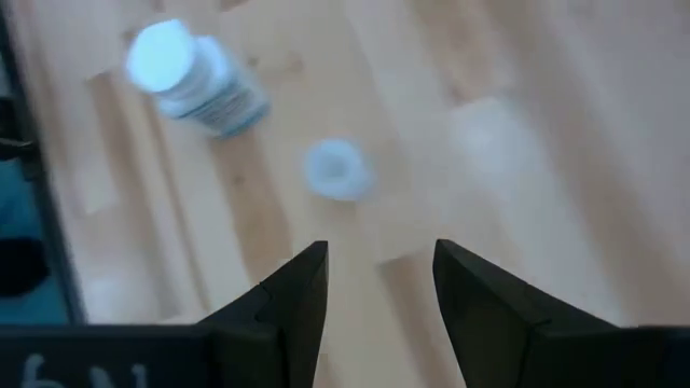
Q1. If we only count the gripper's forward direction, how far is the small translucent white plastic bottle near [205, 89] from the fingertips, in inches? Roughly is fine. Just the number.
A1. 5

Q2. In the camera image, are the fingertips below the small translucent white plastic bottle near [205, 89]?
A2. yes

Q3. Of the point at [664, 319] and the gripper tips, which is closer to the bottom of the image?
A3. the point at [664, 319]

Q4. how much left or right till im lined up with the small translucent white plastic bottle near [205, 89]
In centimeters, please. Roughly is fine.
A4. left by 10

